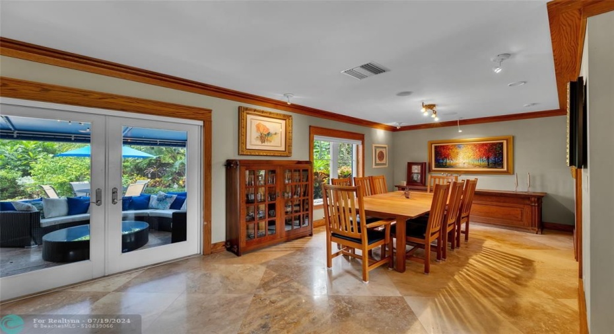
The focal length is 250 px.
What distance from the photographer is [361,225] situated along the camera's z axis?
2.50 meters

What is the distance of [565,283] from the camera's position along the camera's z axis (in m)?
2.51

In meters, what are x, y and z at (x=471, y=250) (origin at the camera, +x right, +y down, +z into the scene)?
(2.33, 1.18, 3.48)

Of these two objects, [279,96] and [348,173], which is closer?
[279,96]

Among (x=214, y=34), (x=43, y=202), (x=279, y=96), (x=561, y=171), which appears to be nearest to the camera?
(x=214, y=34)

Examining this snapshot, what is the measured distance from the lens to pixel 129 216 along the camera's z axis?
2.79 meters

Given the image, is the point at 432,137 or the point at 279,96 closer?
the point at 279,96

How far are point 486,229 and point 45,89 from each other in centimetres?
651

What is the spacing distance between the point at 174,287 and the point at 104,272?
86 centimetres

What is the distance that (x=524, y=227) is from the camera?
4453 millimetres

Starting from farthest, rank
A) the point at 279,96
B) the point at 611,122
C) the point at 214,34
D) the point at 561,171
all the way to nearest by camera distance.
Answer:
the point at 561,171 → the point at 279,96 → the point at 214,34 → the point at 611,122

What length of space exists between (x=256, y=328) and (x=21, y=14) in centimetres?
280

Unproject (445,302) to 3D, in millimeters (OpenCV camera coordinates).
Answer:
(1238, 1206, 2191)

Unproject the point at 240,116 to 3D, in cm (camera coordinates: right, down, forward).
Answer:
(-97, -74, 358)

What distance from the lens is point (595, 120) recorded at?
1427 millimetres

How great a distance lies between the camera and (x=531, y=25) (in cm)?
178

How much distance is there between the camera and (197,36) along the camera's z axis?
6.52ft

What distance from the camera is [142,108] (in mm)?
2775

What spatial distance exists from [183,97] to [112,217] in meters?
1.58

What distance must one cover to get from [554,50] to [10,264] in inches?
202

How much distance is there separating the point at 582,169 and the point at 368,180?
107 inches

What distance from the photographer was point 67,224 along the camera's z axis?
96.3 inches
